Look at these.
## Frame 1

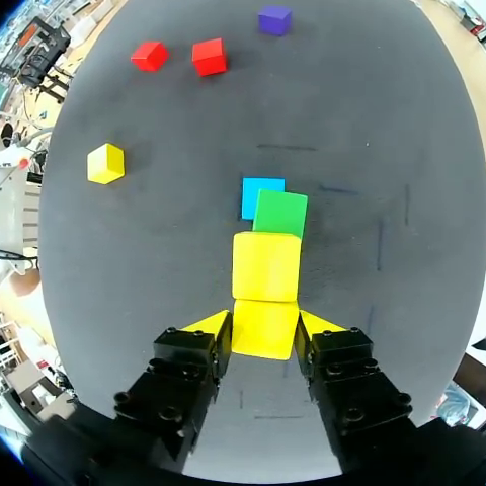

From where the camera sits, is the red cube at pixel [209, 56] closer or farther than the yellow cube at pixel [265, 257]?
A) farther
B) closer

A)

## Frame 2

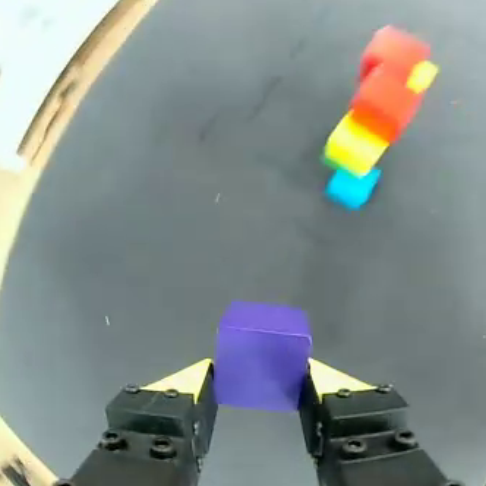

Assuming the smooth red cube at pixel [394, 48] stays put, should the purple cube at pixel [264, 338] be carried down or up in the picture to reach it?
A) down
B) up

B)

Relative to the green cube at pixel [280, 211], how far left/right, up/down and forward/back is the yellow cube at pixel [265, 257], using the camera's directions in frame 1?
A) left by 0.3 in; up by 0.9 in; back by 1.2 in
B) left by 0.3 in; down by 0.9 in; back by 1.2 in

B)

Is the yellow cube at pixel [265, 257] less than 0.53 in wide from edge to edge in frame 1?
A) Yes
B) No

B)

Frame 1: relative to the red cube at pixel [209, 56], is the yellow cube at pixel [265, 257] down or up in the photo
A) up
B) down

B)

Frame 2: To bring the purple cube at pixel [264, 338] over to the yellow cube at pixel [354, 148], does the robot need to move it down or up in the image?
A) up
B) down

A)

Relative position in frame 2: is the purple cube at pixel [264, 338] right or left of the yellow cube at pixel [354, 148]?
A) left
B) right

A)

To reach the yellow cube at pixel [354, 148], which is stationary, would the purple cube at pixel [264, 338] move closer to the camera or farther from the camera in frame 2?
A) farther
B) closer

A)

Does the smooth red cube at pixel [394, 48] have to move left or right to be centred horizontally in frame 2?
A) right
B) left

B)

